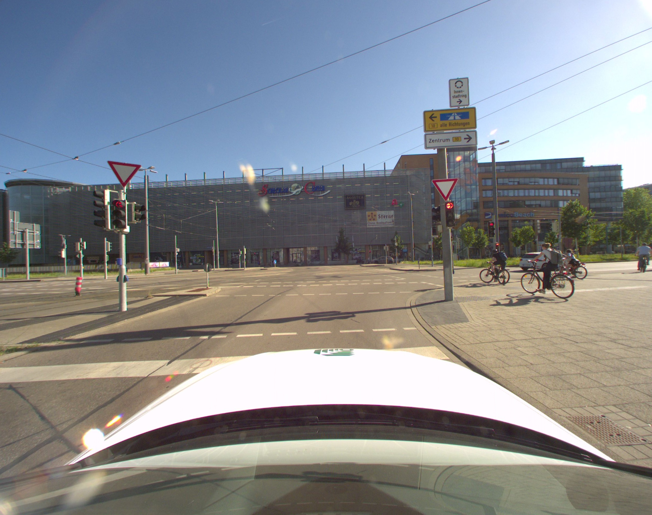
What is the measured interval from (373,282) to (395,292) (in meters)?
3.58

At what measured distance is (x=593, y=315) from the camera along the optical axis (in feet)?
17.0

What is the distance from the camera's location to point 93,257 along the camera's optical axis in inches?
2746

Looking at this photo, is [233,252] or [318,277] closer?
[318,277]

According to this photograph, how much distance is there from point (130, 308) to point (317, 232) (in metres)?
56.2

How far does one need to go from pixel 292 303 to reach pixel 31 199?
100610 mm

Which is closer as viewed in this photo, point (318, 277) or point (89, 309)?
point (89, 309)

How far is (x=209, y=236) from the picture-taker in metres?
64.7

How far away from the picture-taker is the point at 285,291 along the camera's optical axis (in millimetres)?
10819

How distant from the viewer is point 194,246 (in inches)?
2557

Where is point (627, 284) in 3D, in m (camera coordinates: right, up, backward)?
(11.06, -1.06, -9.06)

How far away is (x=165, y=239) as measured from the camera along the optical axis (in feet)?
214

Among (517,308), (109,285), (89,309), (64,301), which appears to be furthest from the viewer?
(109,285)

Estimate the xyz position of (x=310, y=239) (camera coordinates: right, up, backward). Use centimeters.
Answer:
(-518, 434, -6308)

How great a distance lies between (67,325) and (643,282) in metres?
18.8

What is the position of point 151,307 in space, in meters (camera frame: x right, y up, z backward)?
(-5.62, -1.59, -7.65)

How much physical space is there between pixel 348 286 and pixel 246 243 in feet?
186

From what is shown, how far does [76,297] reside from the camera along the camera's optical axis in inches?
406

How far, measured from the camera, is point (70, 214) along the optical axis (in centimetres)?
6991

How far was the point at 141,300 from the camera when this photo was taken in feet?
29.0

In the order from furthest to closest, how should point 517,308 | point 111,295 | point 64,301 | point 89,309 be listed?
point 111,295 → point 64,301 → point 89,309 → point 517,308

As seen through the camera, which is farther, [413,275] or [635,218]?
[635,218]

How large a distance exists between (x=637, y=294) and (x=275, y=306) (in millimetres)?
10928
